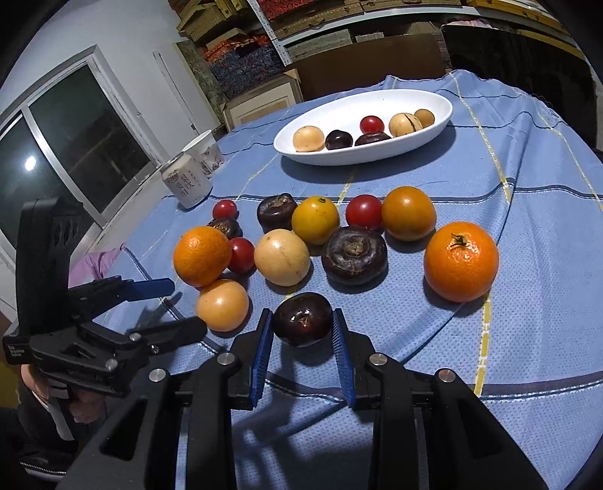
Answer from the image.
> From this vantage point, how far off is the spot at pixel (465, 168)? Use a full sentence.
The distance between the camera and the spot at pixel (465, 168) comes out to 7 inches.
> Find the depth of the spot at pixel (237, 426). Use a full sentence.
Seen from the camera, the spot at pixel (237, 426) lies at a depth of 4 inches.
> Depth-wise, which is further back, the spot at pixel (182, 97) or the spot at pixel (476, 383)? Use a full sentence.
Of the spot at pixel (182, 97) and the spot at pixel (476, 383), the one farther from the camera is the spot at pixel (182, 97).
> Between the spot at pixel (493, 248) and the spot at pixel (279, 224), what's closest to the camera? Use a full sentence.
When the spot at pixel (493, 248) and the spot at pixel (279, 224) are compared by distance to the camera, the closer is the spot at pixel (493, 248).
